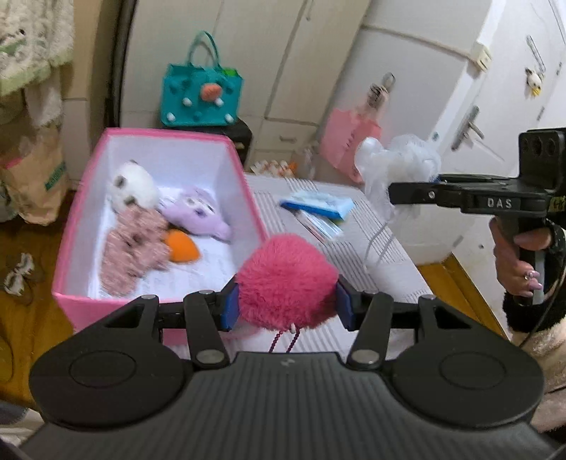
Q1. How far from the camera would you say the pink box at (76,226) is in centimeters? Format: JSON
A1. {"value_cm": 20.4}

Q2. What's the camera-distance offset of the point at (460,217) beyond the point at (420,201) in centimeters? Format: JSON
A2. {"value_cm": 117.3}

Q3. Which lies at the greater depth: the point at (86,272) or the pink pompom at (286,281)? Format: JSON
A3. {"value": "point at (86,272)"}

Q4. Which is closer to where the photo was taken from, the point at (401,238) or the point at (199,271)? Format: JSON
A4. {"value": "point at (199,271)"}

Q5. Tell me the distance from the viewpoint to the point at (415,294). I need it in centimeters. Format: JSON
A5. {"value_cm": 44.7}

